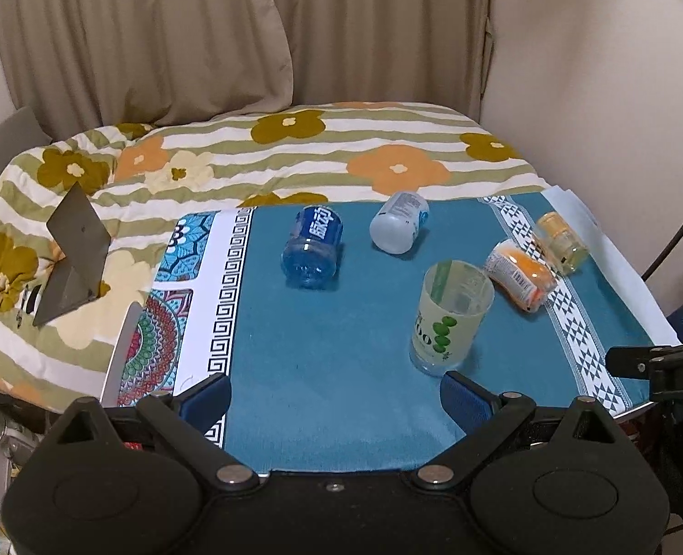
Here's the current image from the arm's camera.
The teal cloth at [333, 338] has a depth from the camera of 365 mm.
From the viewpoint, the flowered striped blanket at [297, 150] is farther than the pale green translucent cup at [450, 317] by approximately 749 mm.
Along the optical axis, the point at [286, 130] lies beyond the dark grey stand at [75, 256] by 521 mm.
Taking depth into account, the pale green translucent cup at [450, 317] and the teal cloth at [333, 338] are 146 mm apart.
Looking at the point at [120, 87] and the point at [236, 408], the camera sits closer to the point at [236, 408].
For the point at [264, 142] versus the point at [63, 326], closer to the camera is the point at [63, 326].
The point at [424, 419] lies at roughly 299 mm from the camera.
